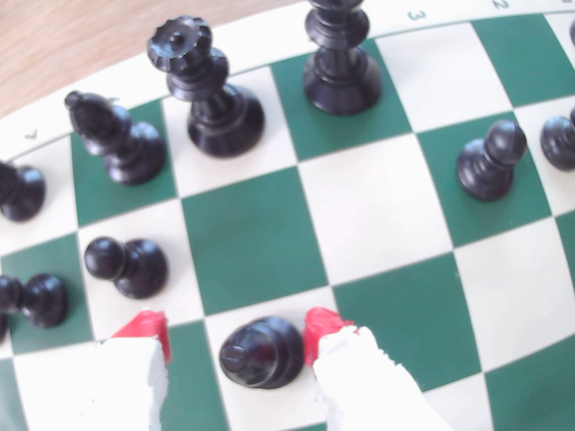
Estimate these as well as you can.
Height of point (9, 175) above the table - 0.7 in
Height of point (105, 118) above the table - 1.3 in
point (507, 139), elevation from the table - 1.2 in
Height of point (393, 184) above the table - 0.0 in
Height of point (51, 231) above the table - 0.0 in
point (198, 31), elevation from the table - 2.1 in
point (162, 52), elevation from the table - 2.1 in
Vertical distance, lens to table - 5.5 in
